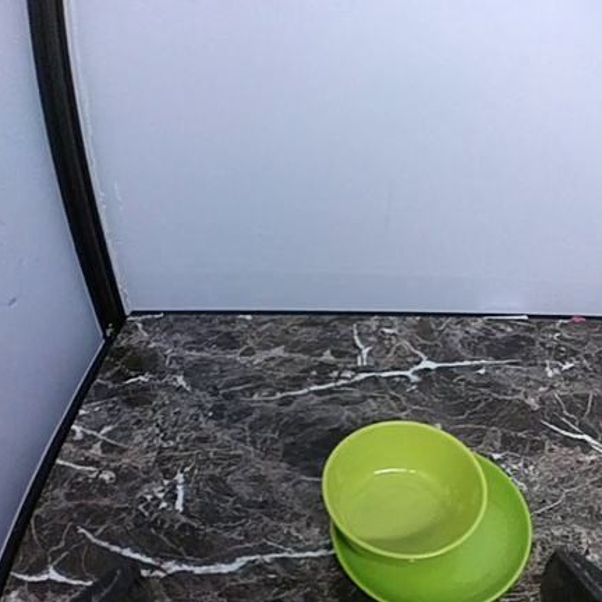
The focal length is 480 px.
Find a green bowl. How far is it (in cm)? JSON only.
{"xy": [404, 488], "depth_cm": 35.2}
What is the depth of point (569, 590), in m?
0.08
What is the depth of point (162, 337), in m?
0.53
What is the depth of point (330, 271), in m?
0.56
